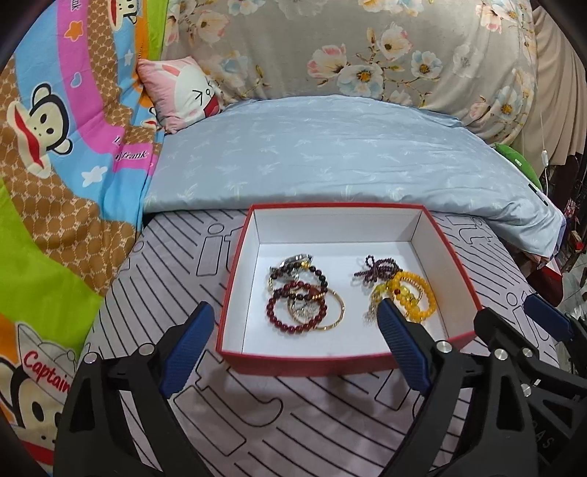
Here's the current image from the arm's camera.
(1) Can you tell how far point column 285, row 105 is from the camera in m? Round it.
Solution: 0.84 meters
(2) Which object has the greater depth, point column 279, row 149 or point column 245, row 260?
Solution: point column 279, row 149
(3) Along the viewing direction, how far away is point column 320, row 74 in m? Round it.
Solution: 0.83 meters
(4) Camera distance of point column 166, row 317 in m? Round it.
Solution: 0.22 meters
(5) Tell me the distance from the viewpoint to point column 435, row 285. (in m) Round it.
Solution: 0.23 meters
